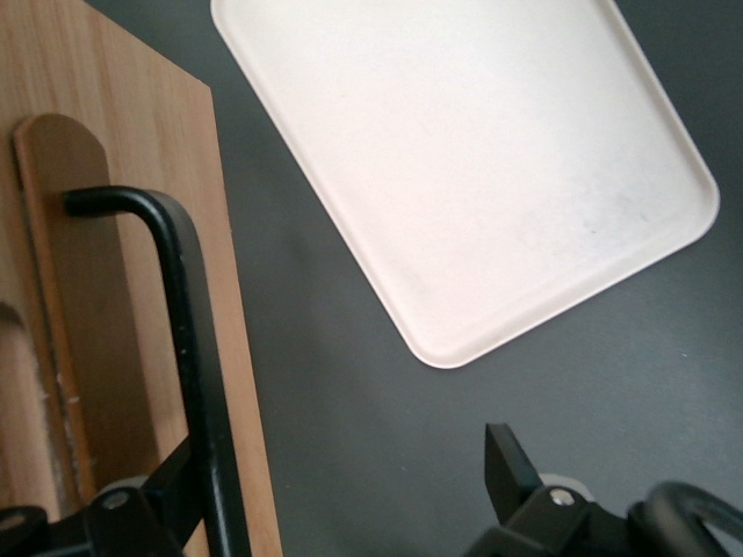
How far is the white tray @ (502,161) in front of your fingers, counting only the direction they point? No need to be exact.

9 inches.

Is the white tray @ (502,161) on the left or right of the gripper as seen in the photo?

Right.

how far is the white tray @ (502,161) off the gripper line vertically in the hand cam
No need to be exact.

5 inches up.

